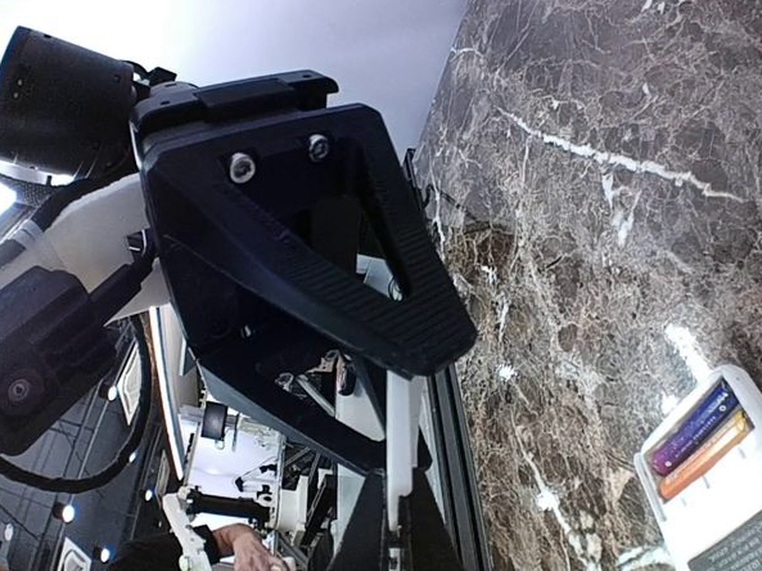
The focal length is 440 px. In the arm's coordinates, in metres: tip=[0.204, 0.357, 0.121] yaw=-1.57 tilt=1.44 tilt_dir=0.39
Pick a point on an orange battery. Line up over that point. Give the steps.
Orange battery: pixel (736, 428)
Where the gripper would land: (676, 475)
Error right in the image ≈ 0.028 m
Error up in the image ≈ 0.005 m
Image right, in the arm's axes = (cos(yaw), sin(yaw)) = (cos(-1.57), sin(-1.57)) = (0.001, -1.000)
Image up, in the arm's axes = (-sin(yaw), cos(yaw)) = (1.000, 0.001)
Move = error right * image right + error up * image up = 0.028 * (0.001, -1.000) + 0.005 * (1.000, 0.001) = (0.005, -0.028) m
Goal = tip + move = (0.204, 0.357) + (0.005, -0.028) = (0.209, 0.329) m
Distance to move = sqrt(0.005^2 + (-0.028)^2) = 0.028 m
Already lined up (within 0.02 m)? 0.028 >= 0.02, so no
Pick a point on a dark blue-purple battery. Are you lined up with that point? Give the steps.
Dark blue-purple battery: pixel (703, 422)
Where the gripper would land: (676, 475)
Error right in the image ≈ 0.016 m
Error up in the image ≈ 0.013 m
Image right, in the arm's axes = (cos(yaw), sin(yaw)) = (cos(-1.57), sin(-1.57)) = (0.001, -1.000)
Image up, in the arm's axes = (-sin(yaw), cos(yaw)) = (1.000, 0.001)
Move = error right * image right + error up * image up = 0.016 * (0.001, -1.000) + 0.013 * (1.000, 0.001) = (0.013, -0.016) m
Goal = tip + move = (0.204, 0.357) + (0.013, -0.016) = (0.217, 0.341) m
Distance to move = sqrt(0.013^2 + (-0.016)^2) = 0.021 m
Lined up (within 0.02 m)? 0.021 >= 0.02, so no
